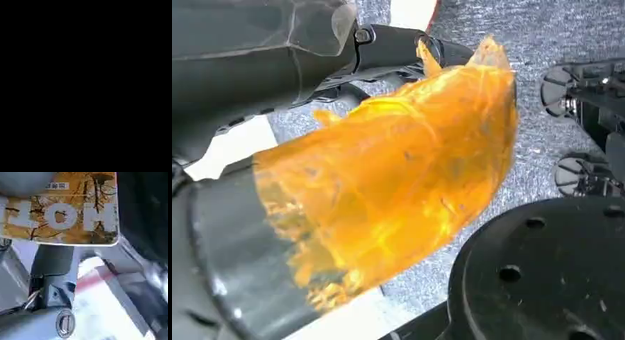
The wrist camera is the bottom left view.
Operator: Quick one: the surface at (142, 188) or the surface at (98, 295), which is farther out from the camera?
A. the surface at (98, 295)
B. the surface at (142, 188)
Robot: A. the surface at (98, 295)
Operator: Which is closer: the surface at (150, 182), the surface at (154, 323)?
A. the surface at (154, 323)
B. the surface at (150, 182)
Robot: B. the surface at (150, 182)
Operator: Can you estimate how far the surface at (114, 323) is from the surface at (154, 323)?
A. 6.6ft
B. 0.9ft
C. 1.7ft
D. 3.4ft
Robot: C. 1.7ft
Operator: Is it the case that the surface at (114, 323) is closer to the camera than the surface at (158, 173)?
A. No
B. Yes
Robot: A. No
